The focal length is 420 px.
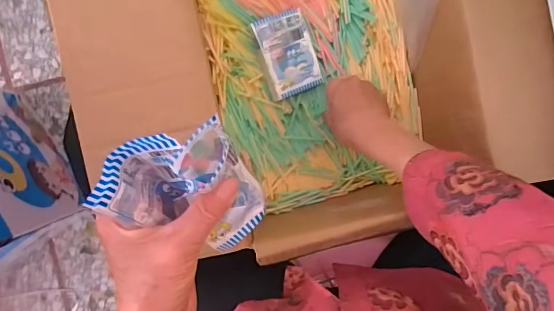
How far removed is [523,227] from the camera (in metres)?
0.28

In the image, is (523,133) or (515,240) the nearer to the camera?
(515,240)

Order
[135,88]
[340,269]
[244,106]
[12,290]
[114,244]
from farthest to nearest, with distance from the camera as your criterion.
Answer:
1. [12,290]
2. [244,106]
3. [340,269]
4. [135,88]
5. [114,244]

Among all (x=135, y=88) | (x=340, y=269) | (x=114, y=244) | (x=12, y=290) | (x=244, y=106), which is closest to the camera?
(x=114, y=244)

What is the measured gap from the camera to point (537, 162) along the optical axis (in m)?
0.42

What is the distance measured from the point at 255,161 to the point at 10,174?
1.387 feet

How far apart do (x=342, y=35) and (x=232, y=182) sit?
387 millimetres

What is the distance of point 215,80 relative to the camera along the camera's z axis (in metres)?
0.55

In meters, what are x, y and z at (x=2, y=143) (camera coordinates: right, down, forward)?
(-0.473, -0.021, 0.728)

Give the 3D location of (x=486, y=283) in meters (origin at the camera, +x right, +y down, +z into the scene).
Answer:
(0.150, 0.092, 0.303)

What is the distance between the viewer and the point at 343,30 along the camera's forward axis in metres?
0.59

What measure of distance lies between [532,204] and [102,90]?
368 millimetres

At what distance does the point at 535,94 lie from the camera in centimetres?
41.3

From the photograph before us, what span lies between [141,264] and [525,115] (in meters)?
0.38

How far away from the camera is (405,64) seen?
22.19 inches

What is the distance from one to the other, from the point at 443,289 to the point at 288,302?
0.16 m

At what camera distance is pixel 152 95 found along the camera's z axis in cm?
42.3

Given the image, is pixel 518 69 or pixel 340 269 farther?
pixel 340 269

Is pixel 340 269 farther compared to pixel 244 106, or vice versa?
pixel 244 106

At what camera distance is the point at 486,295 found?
30.3 cm

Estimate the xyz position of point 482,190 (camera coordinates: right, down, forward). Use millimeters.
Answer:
(156, 27, 321)

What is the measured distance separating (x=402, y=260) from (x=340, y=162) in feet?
0.51

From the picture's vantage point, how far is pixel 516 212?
0.960 feet
